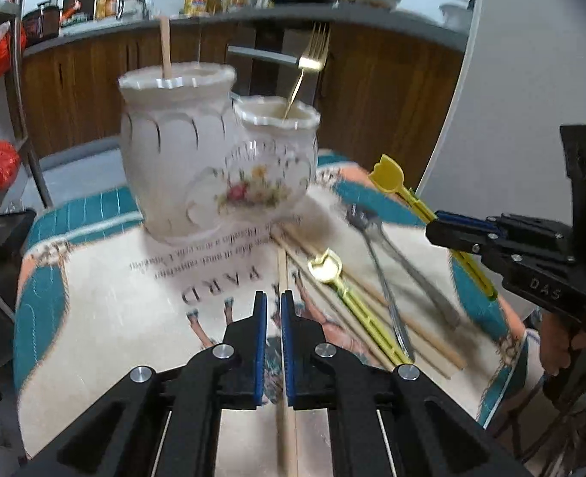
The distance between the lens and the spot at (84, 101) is 96cm.
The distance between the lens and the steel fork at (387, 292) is 21cm.
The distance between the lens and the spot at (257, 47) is 81cm.
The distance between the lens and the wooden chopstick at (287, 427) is 12cm.
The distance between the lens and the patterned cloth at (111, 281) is 16cm.
